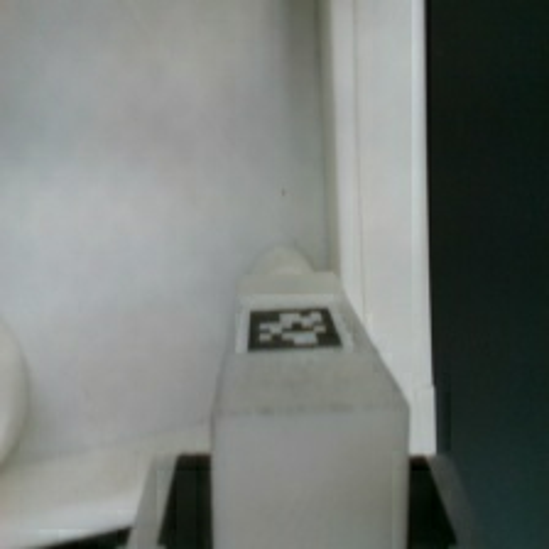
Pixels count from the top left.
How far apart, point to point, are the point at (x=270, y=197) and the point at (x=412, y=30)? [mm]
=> 58 millimetres or so.
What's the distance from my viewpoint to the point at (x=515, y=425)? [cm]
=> 15.8 centimetres from the camera.
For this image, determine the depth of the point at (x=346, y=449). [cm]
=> I'd estimate 6.1 centimetres.
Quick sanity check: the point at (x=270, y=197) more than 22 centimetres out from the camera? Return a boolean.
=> False
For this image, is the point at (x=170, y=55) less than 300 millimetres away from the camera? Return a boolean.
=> True
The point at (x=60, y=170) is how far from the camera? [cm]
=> Looks like 14.3 centimetres.
